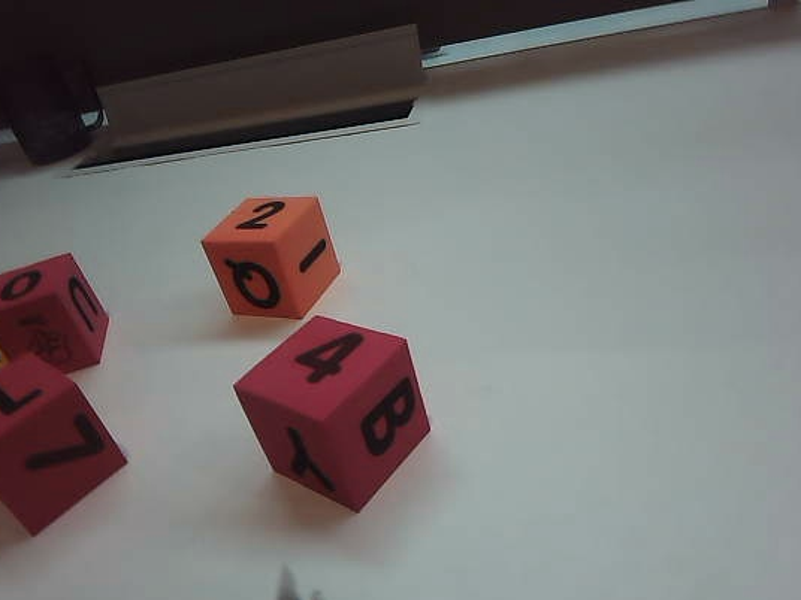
If the picture loses rows of pixels from its top, does the orange block seen at (x=272, y=257) outlast the pinkish-red block seen at (x=332, y=403)?
Answer: No.
If I tell someone standing where the camera is to look right of the red cube seen at (x=39, y=309) to find the orange block seen at (x=272, y=257), is that correct advice?
Answer: Yes.
Rebuilding this photo as paper cutout layers, should the orange block seen at (x=272, y=257) be placed in front of the pinkish-red block seen at (x=332, y=403)?
Answer: No.
Would a line sliding down from the top of the photo reach the pinkish-red block seen at (x=332, y=403) before the orange block seen at (x=272, y=257)?
Answer: No.
For which would a laser rangefinder at the camera measure a shorter light flight time: the pinkish-red block seen at (x=332, y=403) or the orange block seen at (x=272, y=257)?
Answer: The pinkish-red block.
Measured horizontally, which is nearer the right border of the photo: the red cube seen at (x=39, y=309) or the pinkish-red block seen at (x=332, y=403)?
Answer: The pinkish-red block.
